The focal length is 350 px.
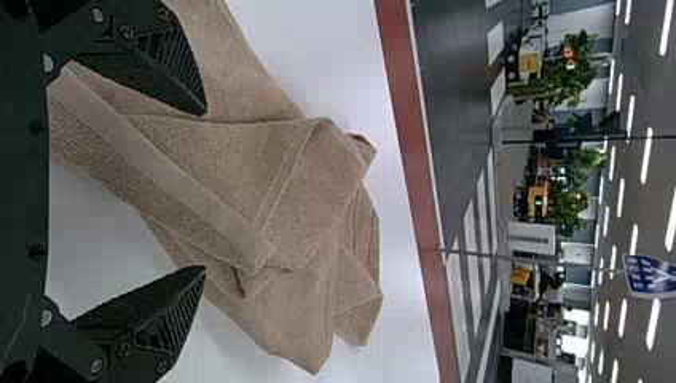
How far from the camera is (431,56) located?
3316mm

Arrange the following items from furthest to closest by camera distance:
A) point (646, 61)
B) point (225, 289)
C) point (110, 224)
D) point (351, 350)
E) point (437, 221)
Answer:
point (646, 61) > point (437, 221) > point (351, 350) > point (225, 289) > point (110, 224)

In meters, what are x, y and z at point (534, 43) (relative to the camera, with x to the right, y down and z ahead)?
(4.404, -3.274, 7.661)

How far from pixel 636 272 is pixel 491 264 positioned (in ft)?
12.64

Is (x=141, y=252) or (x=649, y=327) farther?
(x=649, y=327)

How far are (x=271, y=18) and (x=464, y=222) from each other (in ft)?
15.34

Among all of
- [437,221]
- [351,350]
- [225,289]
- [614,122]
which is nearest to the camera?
[225,289]

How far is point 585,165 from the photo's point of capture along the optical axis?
1090.9 cm

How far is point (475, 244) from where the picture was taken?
17.044ft

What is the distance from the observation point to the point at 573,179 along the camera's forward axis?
1093.8cm

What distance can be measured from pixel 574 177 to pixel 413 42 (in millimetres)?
10595

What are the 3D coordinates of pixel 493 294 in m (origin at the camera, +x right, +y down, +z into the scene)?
(3.028, 2.034, 6.699)

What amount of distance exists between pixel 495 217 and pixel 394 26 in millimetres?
5058

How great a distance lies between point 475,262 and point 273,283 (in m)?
5.54

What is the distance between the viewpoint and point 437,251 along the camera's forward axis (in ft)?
11.96

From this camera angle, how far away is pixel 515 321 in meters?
7.90

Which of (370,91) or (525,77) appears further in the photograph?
(525,77)

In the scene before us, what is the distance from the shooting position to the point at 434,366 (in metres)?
0.81

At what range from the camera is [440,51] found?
3573 millimetres

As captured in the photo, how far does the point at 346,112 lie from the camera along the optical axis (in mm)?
460

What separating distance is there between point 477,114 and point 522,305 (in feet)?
17.22

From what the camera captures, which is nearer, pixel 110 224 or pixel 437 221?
pixel 110 224

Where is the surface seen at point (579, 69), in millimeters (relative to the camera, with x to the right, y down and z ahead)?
(5410, -2706, 7661)
